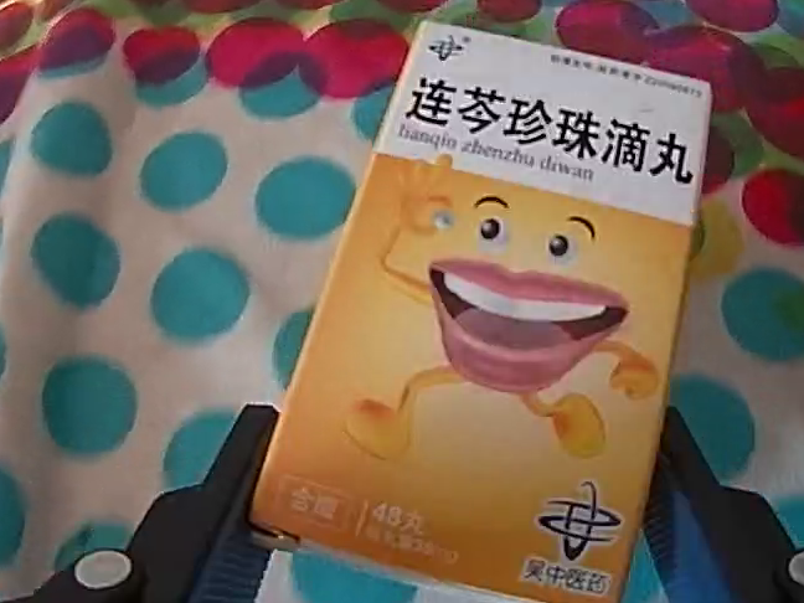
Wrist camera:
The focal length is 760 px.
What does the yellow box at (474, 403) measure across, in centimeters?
5.0
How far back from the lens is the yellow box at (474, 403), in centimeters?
10.0
